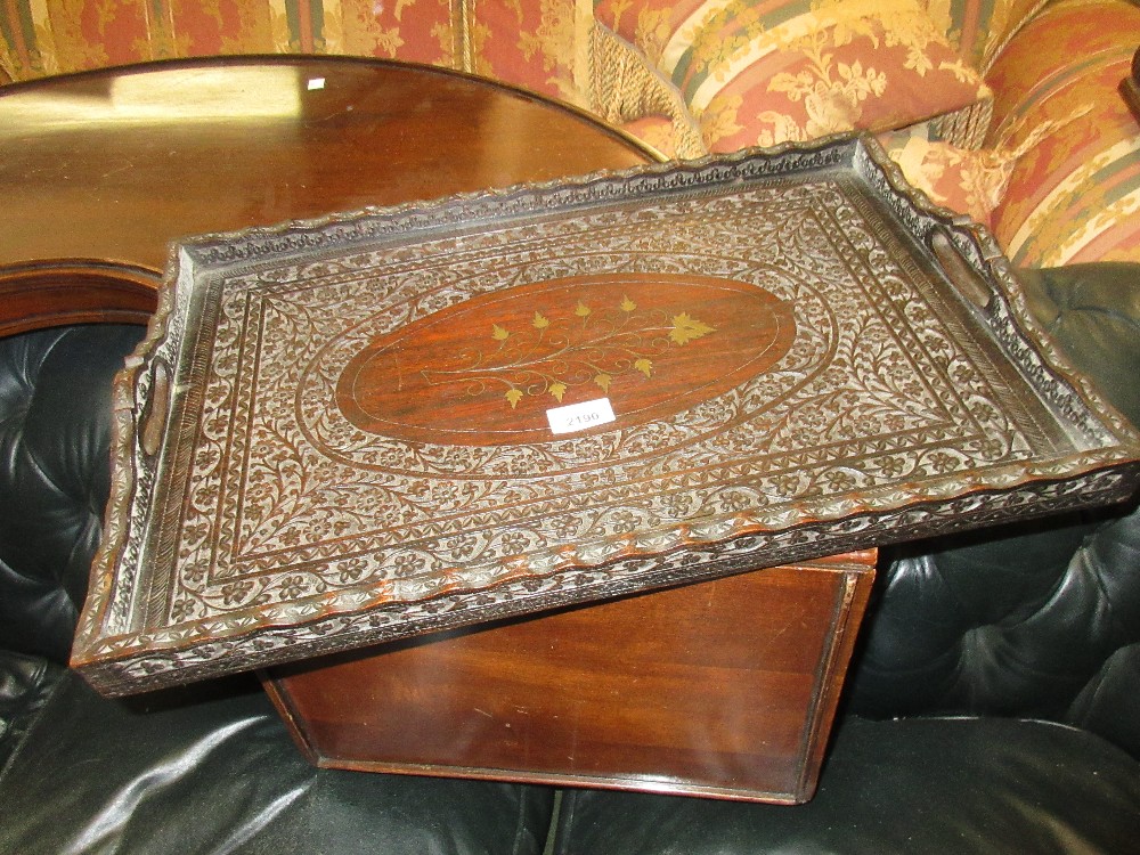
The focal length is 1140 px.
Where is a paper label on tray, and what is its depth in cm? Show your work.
Location: (580, 416)
Edge pixels: (550, 422), (612, 409)
Apparent size = √((612 - 550)² + (422 - 409)²) = 63 px
Actual size ≈ 3.6 cm
Depth = focal length · actual size / apparent size = 1140 · 3.6 / 63 = 65.1 cm
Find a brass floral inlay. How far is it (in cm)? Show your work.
Location: (571, 351)
Edge pixels: (425, 381), (715, 328)
Apparent size = √((715 - 425)² + (381 - 328)²) = 295 px
Actual size ≈ 17.6 cm
Depth = focal length · actual size / apparent size = 1140 · 17.6 / 295 = 68.0 cm
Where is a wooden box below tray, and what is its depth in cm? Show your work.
Location: (607, 690)
Edge pixels: (287, 722), (844, 667)
Apparent size = √((844 - 287)² + (722 - 667)²) = 560 px
Actual size ≈ 33.1 cm
Depth = focal length · actual size / apparent size = 1140 · 33.1 / 560 = 67.4 cm
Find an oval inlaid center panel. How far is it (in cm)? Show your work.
Location: (566, 356)
Edge pixels: (336, 393), (791, 318)
Apparent size = √((791 - 336)² + (393 - 318)²) = 461 px
Actual size ≈ 27.4 cm
Depth = focal length · actual size / apparent size = 1140 · 27.4 / 461 = 67.8 cm
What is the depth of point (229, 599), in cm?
56.3
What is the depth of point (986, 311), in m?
0.656
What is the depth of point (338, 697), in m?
0.683
